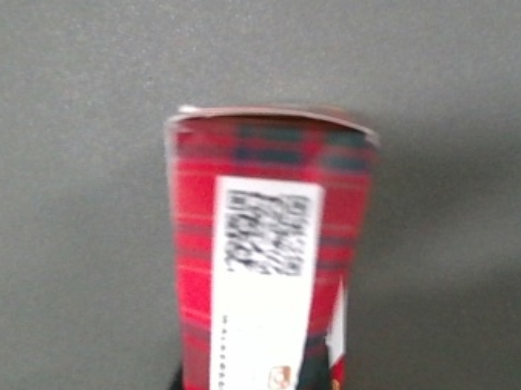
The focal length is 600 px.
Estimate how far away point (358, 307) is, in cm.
22.1
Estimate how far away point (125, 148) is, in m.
0.21
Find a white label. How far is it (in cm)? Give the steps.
Location: (265, 219)
Edge pixels: (209, 356), (301, 362)
Size in the image = √((301 − 209)² + (362 − 356)²) = 92 px
Physical size ≈ 1.9 cm
Depth = focal length × physical size ÷ size in the image = 600 × 1.9 ÷ 92 = 12.4 cm
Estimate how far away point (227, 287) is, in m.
0.12
